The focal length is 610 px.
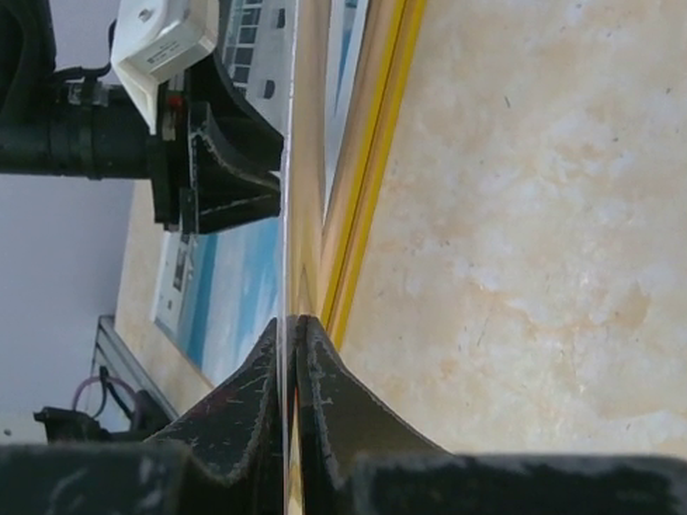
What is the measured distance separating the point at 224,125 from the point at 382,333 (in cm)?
16.8

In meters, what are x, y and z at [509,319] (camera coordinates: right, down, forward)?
(0.086, 0.032, 0.321)

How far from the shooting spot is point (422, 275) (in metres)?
0.37

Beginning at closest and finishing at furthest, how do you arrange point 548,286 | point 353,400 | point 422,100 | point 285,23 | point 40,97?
point 353,400
point 548,286
point 40,97
point 422,100
point 285,23

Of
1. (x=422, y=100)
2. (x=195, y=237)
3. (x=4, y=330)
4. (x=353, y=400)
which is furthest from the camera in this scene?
(x=4, y=330)

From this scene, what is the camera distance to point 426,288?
0.37 m

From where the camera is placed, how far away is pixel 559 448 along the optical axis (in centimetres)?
29.5

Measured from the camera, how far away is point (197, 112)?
32.1 cm

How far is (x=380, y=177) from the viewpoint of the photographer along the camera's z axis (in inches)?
15.96

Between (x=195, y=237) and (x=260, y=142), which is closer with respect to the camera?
(x=260, y=142)

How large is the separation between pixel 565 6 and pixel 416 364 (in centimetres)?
21.2

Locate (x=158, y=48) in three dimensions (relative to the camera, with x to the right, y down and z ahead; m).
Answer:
(-0.089, -0.101, 0.285)

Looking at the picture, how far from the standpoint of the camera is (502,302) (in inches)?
12.79

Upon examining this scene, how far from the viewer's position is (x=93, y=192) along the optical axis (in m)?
0.82

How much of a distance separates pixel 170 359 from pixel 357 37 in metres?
0.41

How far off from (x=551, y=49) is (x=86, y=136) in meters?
0.26

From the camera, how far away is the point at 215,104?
1.208 feet

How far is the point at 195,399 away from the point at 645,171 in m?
0.48

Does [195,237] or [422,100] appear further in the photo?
[195,237]

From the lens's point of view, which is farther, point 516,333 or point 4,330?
point 4,330

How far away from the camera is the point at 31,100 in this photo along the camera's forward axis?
1.070 ft

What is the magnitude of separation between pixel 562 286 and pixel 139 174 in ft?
0.80

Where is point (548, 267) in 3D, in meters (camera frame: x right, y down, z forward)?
(0.100, 0.005, 0.304)
